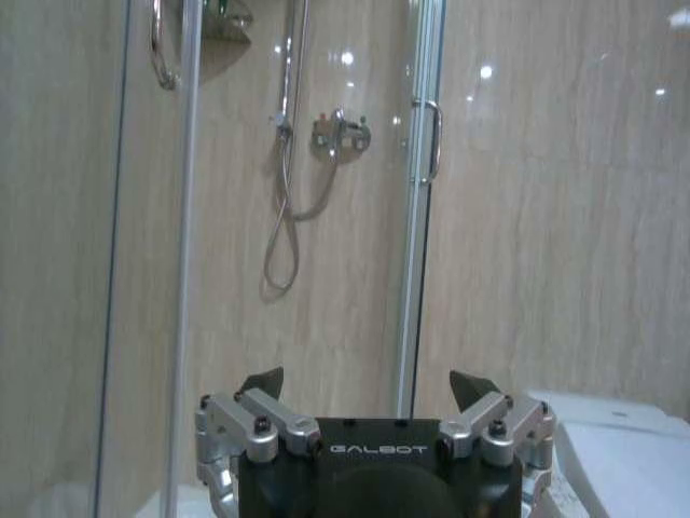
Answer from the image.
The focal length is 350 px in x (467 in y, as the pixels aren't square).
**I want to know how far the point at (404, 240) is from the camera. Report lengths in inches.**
34 in

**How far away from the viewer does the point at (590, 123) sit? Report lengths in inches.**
48 in

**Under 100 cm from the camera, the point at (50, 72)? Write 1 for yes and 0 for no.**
1

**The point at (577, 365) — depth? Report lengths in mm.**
1216 mm

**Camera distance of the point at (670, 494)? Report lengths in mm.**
781 mm

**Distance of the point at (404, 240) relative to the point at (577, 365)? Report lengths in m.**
0.81 m

